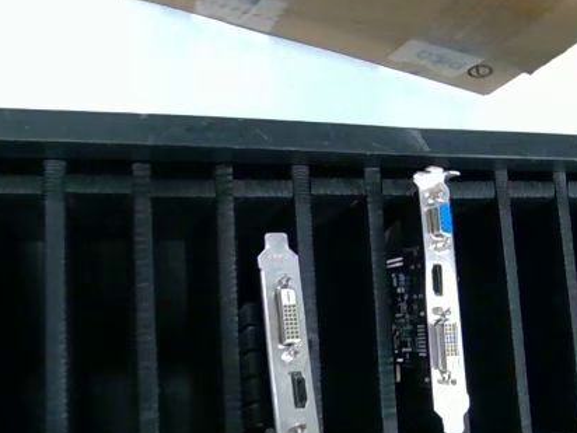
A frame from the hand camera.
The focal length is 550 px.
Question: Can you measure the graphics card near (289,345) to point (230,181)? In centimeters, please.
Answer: As the crow flies, the graphics card near (289,345) to point (230,181) is 8.4 centimeters.

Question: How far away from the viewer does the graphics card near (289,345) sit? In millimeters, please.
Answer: The graphics card near (289,345) is at a depth of 252 millimeters.

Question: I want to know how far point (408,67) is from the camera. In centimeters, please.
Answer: The range from the camera to point (408,67) is 45.8 centimeters.

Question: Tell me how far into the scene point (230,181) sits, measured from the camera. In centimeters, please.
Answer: Point (230,181) lies at roughly 26.9 centimeters from the camera.

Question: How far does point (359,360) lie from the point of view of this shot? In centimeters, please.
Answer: The depth of point (359,360) is 28.6 centimeters.

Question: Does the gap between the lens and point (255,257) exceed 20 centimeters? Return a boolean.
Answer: true

